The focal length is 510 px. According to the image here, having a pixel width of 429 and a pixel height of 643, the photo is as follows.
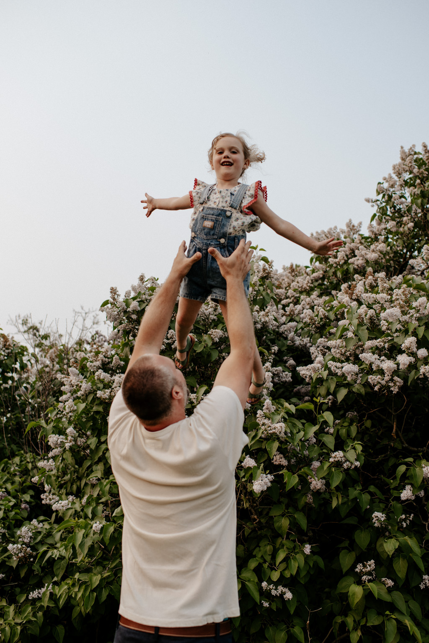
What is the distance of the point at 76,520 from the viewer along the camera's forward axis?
402cm

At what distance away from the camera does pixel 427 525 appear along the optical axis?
3871mm

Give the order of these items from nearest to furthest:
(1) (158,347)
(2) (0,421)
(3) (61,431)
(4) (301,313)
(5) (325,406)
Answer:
(1) (158,347) < (5) (325,406) < (3) (61,431) < (4) (301,313) < (2) (0,421)

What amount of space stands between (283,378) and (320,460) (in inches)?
38.8

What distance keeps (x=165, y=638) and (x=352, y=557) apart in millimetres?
2266

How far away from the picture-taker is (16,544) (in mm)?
4367

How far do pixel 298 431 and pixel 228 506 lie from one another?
180 cm

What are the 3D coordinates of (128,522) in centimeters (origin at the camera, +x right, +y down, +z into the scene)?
(-38, 87, 221)

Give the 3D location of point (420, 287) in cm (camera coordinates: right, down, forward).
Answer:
(170, -28, 420)

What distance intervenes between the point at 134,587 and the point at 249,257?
165 centimetres

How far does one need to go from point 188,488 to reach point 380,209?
5486mm

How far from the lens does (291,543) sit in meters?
3.65

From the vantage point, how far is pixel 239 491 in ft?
12.7

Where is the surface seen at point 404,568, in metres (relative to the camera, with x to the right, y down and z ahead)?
(1.33, 1.72, 3.54)

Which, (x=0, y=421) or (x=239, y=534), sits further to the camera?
(x=0, y=421)

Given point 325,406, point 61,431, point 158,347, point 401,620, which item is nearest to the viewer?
point 158,347

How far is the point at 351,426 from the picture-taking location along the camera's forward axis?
405cm

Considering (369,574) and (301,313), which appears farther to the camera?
(301,313)

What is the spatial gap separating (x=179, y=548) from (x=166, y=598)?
19 centimetres

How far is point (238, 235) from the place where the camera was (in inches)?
117

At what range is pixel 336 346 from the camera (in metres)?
4.25

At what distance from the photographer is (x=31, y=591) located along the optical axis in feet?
14.1
